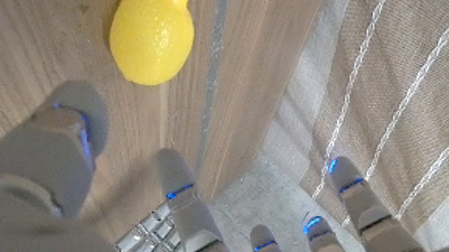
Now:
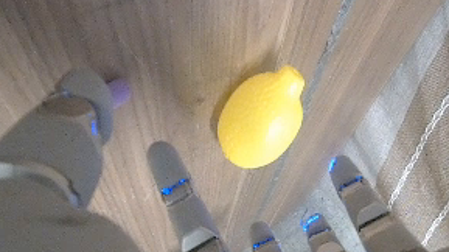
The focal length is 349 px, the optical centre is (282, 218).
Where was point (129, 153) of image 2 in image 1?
[11, 59]
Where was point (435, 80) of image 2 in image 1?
[352, 25]
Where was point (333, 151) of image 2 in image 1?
[268, 107]
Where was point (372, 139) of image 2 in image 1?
[304, 93]
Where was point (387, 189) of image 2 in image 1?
[322, 142]
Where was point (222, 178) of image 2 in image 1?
[138, 116]
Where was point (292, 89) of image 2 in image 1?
out of view
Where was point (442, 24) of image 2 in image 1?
out of view
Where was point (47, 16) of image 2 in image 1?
out of view
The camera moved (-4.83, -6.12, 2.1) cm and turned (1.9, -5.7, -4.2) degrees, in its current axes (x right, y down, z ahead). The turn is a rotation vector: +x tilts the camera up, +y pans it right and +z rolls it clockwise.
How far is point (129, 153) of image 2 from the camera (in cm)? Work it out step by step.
Same point in image 1: (11, 59)
Lens distortion: small, but non-square pixels can throw off triangulation
Depth by eye ≈ 23.0 cm
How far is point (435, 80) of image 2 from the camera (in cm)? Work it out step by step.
Same point in image 1: (352, 25)
Lens distortion: small, but non-square pixels can throw off triangulation
Depth by eye ≈ 54.3 cm
